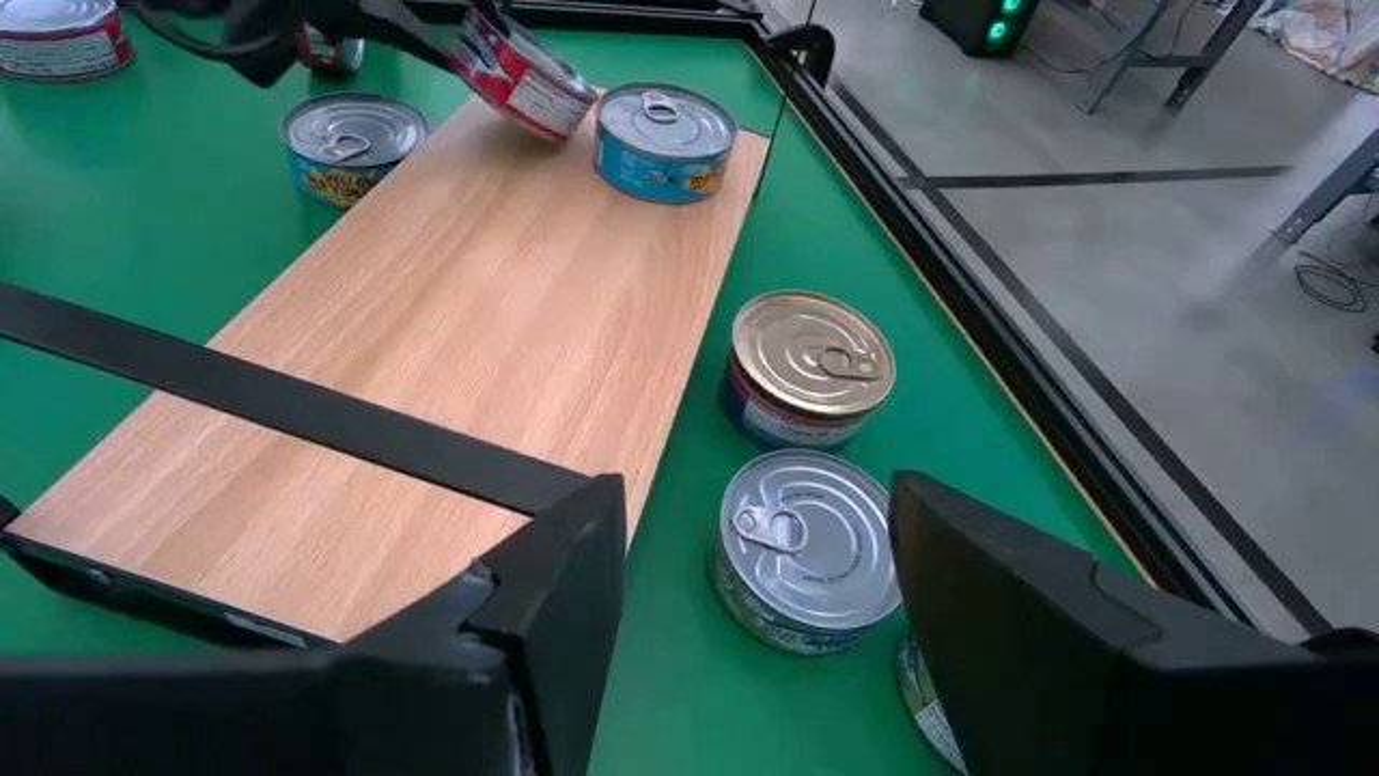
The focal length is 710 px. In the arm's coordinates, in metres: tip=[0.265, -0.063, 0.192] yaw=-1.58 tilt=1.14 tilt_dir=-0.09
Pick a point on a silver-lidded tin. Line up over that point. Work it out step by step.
Silver-lidded tin: pixel (809, 539)
Going straight down, the gripper lands: below the picture
Error right in the picture ≈ 0.072 m
Error up in the picture ≈ 0.103 m
Picture right, in the arm's axes = (cos(yaw), sin(yaw)) = (cos(-1.58), sin(-1.58)) = (-0.009, -1.000)
Picture up, in the arm's axes = (-sin(yaw), cos(yaw)) = (1.000, -0.009)
Move = error right × picture right + error up × picture up = 0.072 × (-0.009, -1.000) + 0.103 × (1.000, -0.009) = (0.102, -0.073) m
Goal = tip + move = (0.265, -0.063) + (0.102, -0.073) = (0.367, -0.136) m
Length of the move = √(0.102² + (-0.073)²) = 0.125 m
Lined up before the move (within 0.02 m)? 0.125 ≥ 0.02, so no
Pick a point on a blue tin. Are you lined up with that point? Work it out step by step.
Blue tin: pixel (664, 141)
Going straight down, the gripper lands: below the picture
Error right in the picture ≈ -0.005 m
Error up in the picture ≈ 0.324 m
Picture right, in the arm's axes = (cos(yaw), sin(yaw)) = (cos(-1.58), sin(-1.58)) = (-0.009, -1.000)
Picture up, in the arm's axes = (-sin(yaw), cos(yaw)) = (1.000, -0.009)
Move = error right × picture right + error up × picture up = -0.005 × (-0.009, -1.000) + 0.324 × (1.000, -0.009) = (0.324, 0.002) m
Goal = tip + move = (0.265, -0.063) + (0.324, 0.002) = (0.589, -0.061) m
Length of the move = √(0.324² + 0.002²) = 0.324 m
Lined up (within 0.02 m)? 0.324 ≥ 0.02, so no
